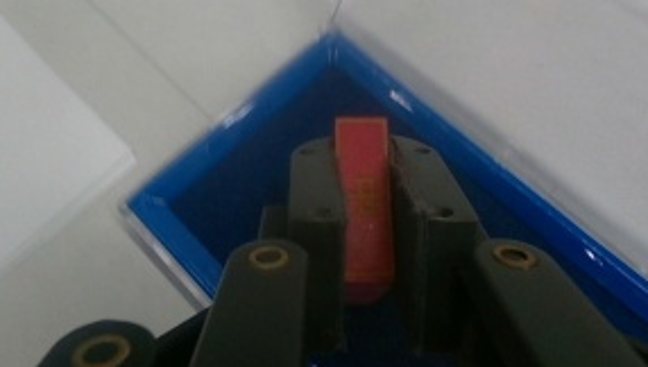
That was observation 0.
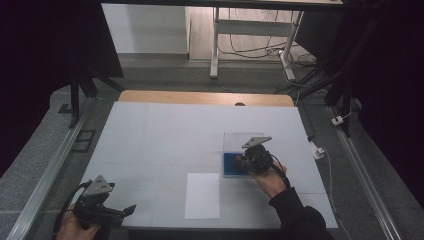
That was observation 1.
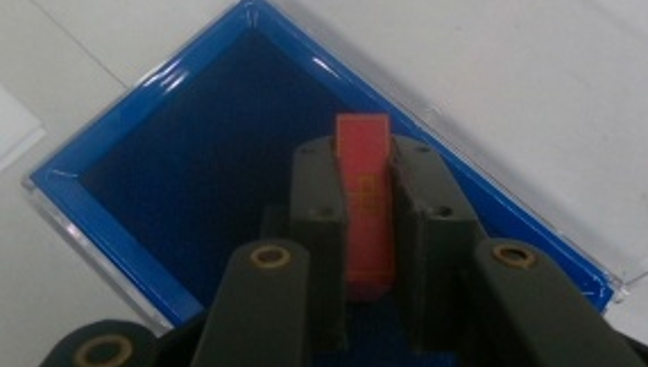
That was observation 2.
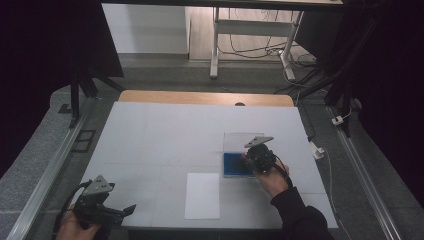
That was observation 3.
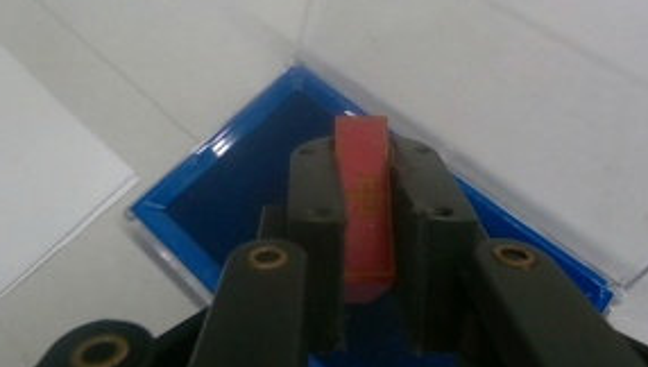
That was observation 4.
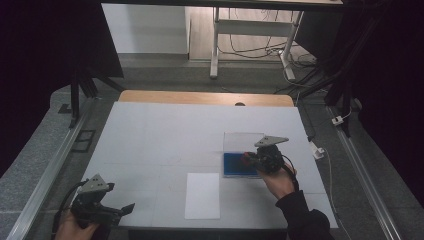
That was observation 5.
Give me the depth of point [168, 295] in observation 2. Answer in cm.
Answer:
12.0 cm, roughly.
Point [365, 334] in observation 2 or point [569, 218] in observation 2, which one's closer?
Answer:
Point [365, 334] in observation 2 is the nearer one.
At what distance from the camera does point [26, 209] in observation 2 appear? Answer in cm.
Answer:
Roughly 13.8 cm.
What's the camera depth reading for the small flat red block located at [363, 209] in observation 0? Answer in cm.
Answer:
Somewhere near 9.5 cm.
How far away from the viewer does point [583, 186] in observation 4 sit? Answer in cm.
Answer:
About 18.2 cm from the camera.
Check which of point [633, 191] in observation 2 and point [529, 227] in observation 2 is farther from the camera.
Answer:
Point [633, 191] in observation 2 is further.
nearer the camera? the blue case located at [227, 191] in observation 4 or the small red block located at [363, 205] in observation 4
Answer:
The small red block is closer to the camera.
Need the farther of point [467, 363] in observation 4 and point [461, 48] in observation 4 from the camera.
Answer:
That's point [461, 48] in observation 4.
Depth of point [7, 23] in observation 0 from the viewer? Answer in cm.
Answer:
Somewhere near 17.3 cm.
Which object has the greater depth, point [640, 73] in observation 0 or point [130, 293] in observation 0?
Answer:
Point [640, 73] in observation 0, I'd say.
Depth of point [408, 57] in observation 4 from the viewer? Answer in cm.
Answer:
Approximately 21.0 cm.
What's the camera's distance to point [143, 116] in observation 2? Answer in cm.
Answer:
The camera is 13.3 cm from point [143, 116] in observation 2.
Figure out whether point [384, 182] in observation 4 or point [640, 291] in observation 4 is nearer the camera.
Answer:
I'd say point [384, 182] in observation 4.
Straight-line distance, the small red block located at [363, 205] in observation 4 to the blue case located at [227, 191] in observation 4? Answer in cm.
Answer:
Roughly 8.3 cm.
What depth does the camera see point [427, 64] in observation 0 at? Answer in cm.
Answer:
It's 17.0 cm away.
